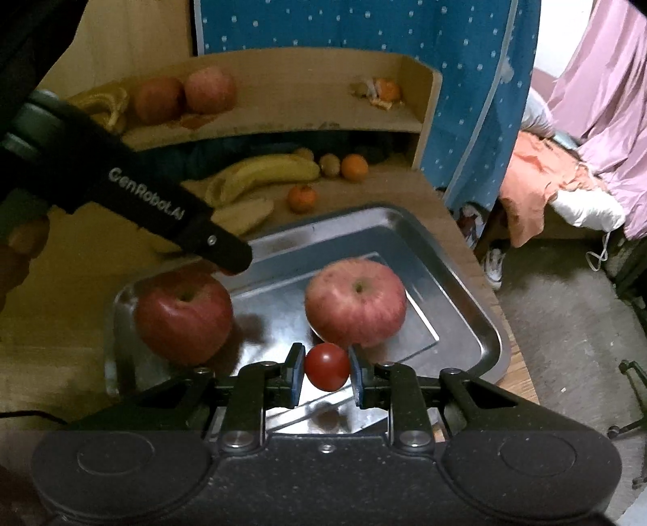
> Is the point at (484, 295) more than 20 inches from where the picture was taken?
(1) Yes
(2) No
2
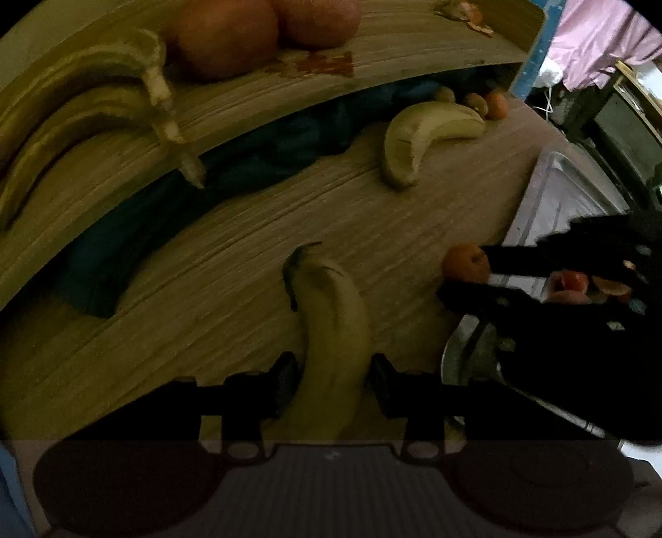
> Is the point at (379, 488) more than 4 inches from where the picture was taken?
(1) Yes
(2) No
2
